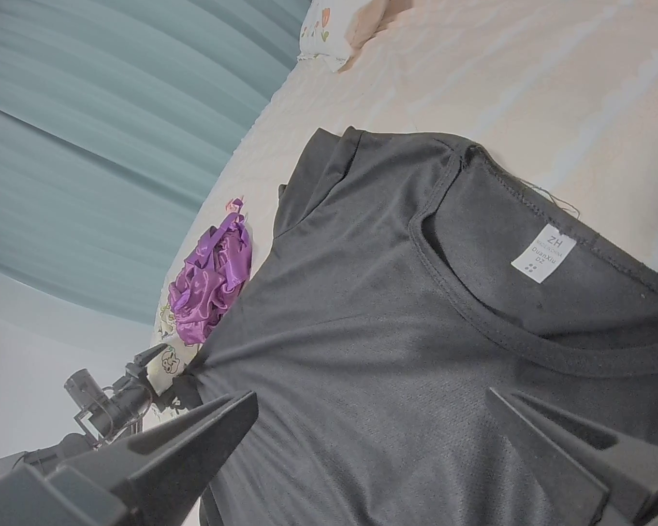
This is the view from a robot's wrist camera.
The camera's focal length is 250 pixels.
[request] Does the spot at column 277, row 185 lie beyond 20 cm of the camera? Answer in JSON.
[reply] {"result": true}
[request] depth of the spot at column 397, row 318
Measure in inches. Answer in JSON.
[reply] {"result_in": 6.6}
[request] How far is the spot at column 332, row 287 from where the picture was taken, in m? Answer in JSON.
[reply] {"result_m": 0.232}
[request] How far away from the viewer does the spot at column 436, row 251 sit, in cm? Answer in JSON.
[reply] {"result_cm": 15.7}
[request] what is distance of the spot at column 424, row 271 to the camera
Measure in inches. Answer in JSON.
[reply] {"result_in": 6.3}
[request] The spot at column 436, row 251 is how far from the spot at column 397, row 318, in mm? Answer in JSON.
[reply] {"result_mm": 54}
